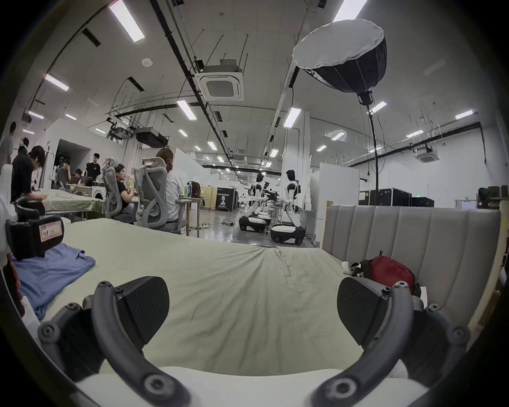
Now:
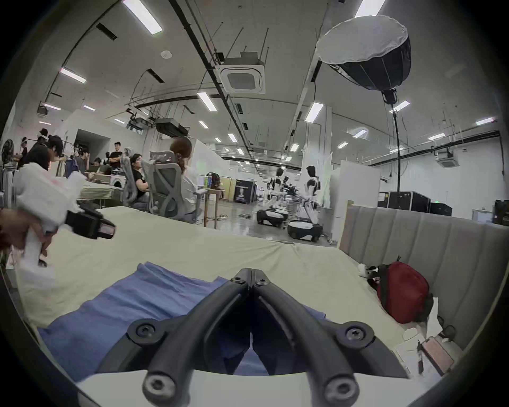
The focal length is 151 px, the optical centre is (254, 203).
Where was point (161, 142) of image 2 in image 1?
[141, 152]
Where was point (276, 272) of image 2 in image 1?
[259, 276]
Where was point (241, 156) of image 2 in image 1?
[221, 163]
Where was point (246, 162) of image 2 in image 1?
[227, 170]
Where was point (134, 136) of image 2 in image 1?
[114, 147]
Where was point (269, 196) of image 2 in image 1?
[250, 202]
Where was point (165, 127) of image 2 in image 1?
[145, 136]
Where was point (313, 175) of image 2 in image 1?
[293, 179]
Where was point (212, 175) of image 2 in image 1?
[193, 184]
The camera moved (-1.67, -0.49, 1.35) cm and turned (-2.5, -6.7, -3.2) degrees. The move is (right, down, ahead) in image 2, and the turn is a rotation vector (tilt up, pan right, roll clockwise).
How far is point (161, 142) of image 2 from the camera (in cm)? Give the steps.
In image 1: (141, 152)
Lens distortion: too large to triangulate
Estimated depth ≈ 635.1 cm
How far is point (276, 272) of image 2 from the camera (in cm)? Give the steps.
In image 1: (259, 276)
Lens distortion: too large to triangulate
Estimated depth ≈ 58.7 cm
